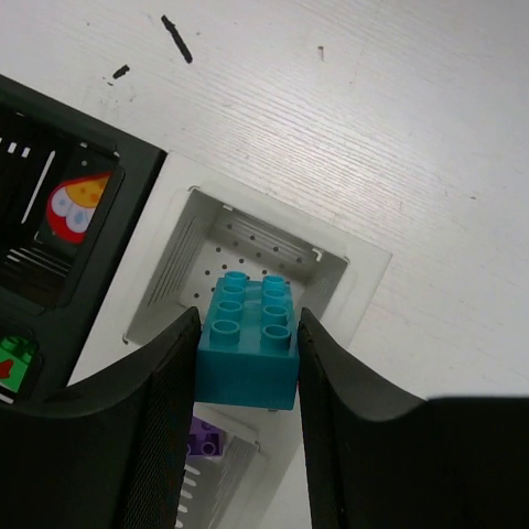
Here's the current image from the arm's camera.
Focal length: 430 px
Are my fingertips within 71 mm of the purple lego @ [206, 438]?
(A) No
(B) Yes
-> A
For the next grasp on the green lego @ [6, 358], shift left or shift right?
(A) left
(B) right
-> A
